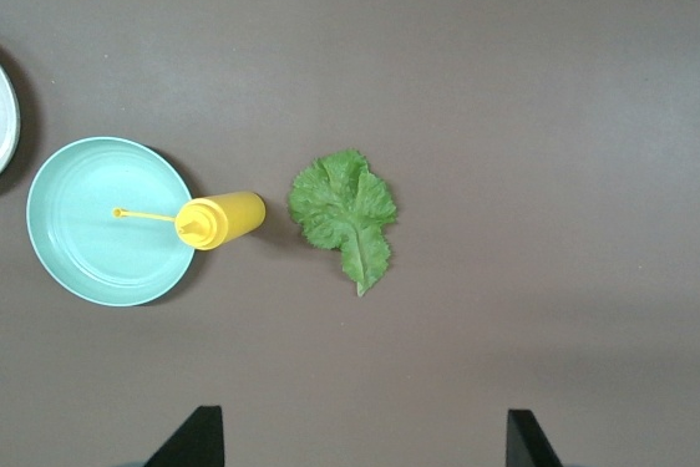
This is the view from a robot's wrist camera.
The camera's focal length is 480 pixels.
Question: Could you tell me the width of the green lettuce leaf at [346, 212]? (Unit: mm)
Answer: 149 mm.

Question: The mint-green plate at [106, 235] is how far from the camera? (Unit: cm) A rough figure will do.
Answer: 58 cm.

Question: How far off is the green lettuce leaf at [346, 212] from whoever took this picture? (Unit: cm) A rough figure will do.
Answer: 56 cm.

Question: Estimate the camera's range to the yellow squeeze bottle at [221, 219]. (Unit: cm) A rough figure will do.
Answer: 44 cm.

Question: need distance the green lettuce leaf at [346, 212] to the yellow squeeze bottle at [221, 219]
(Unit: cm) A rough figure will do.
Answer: 16 cm.

